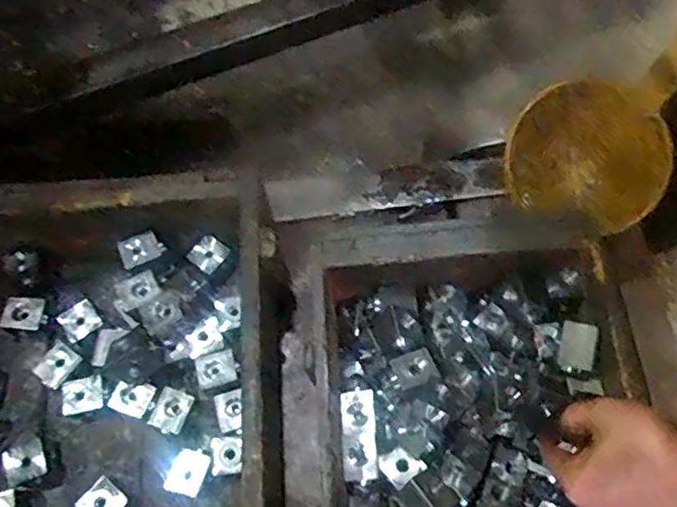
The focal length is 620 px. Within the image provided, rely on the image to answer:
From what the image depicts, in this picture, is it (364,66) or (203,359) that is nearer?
(203,359)

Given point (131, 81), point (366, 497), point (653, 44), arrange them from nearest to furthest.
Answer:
point (366, 497), point (131, 81), point (653, 44)

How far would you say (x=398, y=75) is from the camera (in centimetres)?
90.5

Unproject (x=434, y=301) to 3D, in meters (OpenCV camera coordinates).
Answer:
(0.083, 0.041, 0.532)

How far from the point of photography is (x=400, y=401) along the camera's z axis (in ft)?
1.596

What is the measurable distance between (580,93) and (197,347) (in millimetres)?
420

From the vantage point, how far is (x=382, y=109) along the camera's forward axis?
2.948 feet

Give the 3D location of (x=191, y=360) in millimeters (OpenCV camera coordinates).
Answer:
(-133, 97, 579)

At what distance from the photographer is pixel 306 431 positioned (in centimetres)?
60.2

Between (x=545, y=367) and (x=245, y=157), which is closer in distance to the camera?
(x=545, y=367)

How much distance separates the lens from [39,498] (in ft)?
1.835

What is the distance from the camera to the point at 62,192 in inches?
21.83

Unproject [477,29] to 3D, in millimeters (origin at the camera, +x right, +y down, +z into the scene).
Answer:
(214, -345, 944)

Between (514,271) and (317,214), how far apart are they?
247 millimetres

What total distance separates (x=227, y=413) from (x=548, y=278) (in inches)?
11.88

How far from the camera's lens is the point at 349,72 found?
0.891m

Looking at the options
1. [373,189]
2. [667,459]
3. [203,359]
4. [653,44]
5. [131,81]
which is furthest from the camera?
[653,44]

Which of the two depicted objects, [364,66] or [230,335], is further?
[364,66]

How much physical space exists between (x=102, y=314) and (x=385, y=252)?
29.7cm

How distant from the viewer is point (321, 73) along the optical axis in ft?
2.933

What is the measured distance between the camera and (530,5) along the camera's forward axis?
97.6cm

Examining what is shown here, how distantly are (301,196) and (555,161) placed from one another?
0.278 meters

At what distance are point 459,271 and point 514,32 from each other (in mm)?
586
